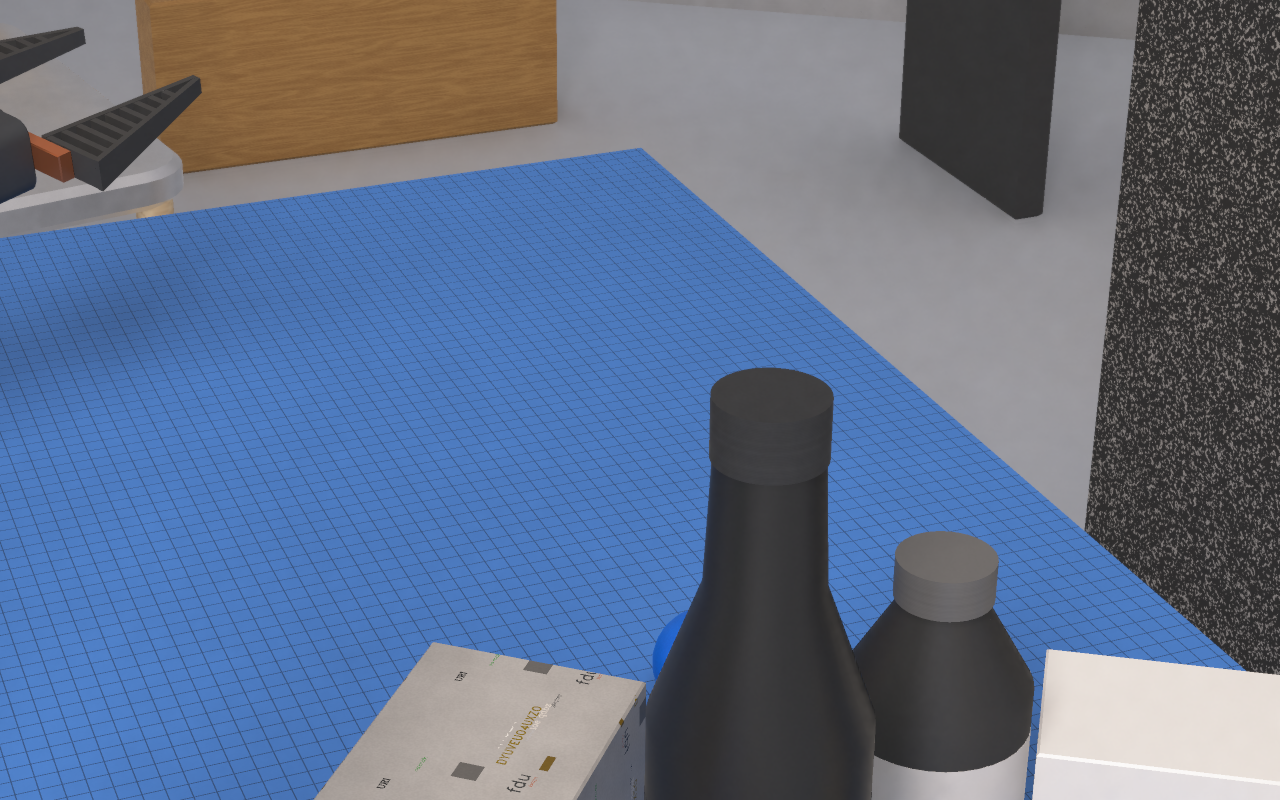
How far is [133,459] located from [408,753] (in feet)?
1.162

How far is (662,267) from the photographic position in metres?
1.236

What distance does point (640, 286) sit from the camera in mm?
1215

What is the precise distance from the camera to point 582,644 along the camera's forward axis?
36.17 inches

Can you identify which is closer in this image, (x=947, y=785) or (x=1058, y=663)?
(x=947, y=785)

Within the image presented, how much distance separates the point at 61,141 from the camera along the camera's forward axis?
2.934ft

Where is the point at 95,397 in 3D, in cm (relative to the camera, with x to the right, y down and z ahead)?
(-24.6, -0.1, 110.0)

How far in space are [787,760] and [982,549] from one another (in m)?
0.131

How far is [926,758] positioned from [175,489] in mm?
428

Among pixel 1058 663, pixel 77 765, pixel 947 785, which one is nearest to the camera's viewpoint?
pixel 947 785

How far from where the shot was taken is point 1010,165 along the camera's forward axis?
2.904 metres

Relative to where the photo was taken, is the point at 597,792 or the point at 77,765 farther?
the point at 77,765

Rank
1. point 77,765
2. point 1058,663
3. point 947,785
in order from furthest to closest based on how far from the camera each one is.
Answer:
1. point 77,765
2. point 1058,663
3. point 947,785

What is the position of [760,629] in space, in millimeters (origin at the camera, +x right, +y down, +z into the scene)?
(30, 57, 602)

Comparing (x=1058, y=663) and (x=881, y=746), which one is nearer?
(x=881, y=746)

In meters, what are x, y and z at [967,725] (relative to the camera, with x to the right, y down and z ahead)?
(0.094, 0.094, 0.702)

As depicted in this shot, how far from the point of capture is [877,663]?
2.336 ft

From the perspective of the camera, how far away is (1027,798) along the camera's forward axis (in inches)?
32.83

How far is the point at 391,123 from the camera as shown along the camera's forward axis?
122.45 inches

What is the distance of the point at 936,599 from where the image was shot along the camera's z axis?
697 millimetres

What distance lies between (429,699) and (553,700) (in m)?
0.039

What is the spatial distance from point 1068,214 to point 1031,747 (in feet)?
7.021

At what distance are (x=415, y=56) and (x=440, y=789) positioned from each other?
2437mm
